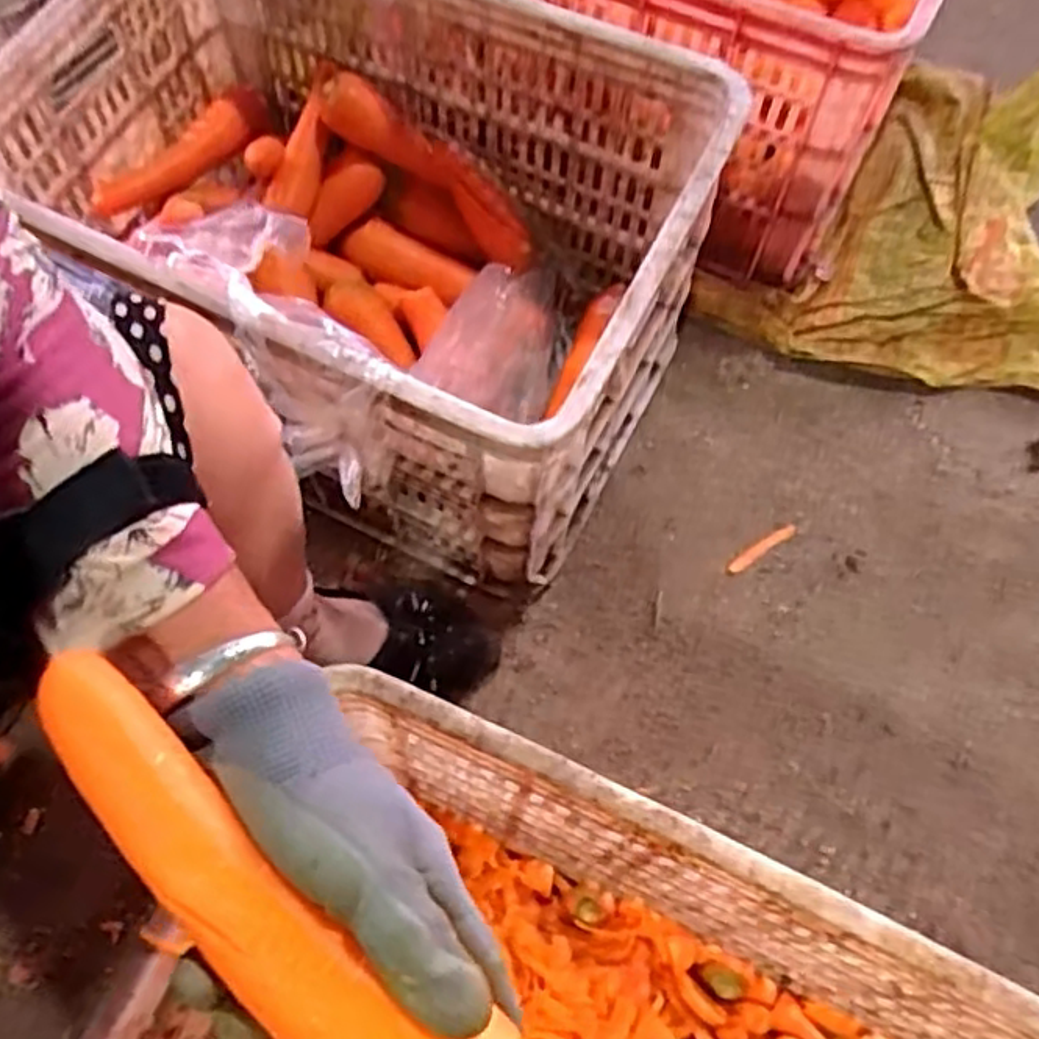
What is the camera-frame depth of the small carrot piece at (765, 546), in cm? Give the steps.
Edge pixels: (726, 573), (795, 525)
Actual span across the line of sight ≈ 7.6 cm
Span in pixels = √((795 − 726)² + (573 − 525)²) = 84 px
Focal length ≈ 910 px
Distance = focal length × actual span ÷ span in pixels = 910 × 7.6 ÷ 84 = 82.3 cm
